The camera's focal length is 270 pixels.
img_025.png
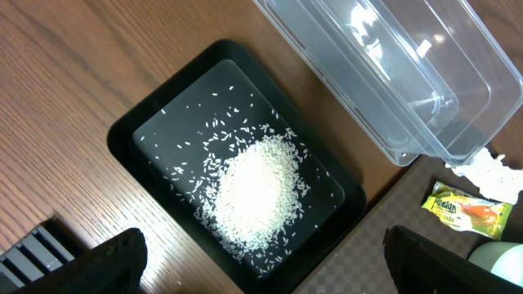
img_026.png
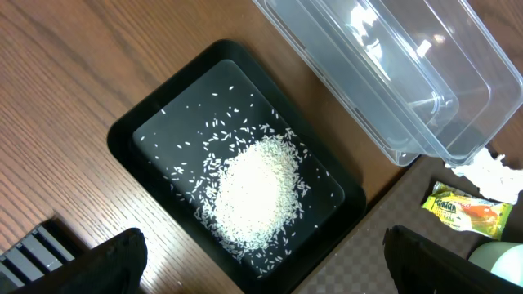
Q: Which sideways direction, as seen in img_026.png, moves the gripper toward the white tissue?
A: right
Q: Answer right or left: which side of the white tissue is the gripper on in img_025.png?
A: left
